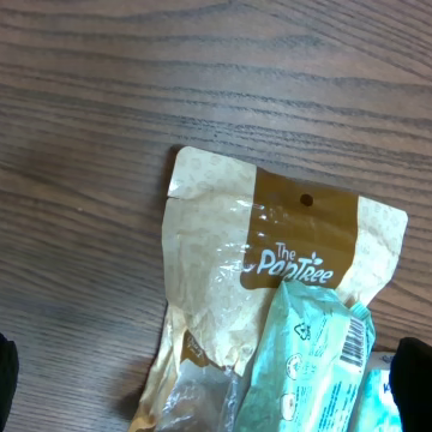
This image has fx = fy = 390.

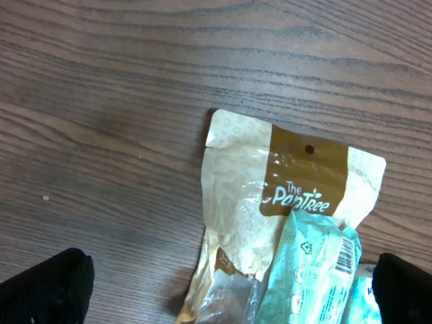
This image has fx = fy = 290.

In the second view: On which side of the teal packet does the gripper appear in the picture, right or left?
Left
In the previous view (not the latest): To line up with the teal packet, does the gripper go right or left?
Right
